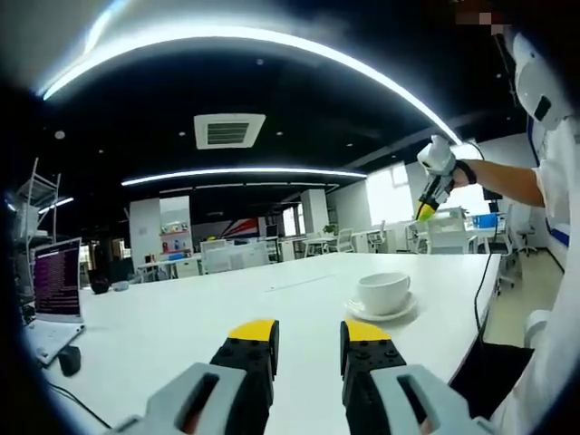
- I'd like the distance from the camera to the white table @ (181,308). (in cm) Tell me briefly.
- Maybe 47 cm.
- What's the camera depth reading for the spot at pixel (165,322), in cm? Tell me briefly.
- 36 cm.
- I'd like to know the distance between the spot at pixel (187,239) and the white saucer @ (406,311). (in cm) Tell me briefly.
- ~422 cm
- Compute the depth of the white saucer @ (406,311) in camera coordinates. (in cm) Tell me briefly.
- Approximately 29 cm.
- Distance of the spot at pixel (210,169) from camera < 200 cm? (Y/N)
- N
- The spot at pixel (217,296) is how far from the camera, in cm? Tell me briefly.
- Roughly 59 cm.
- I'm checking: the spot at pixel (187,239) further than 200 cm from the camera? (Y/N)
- Y
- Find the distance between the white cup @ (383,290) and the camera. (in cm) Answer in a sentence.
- It's about 30 cm away.
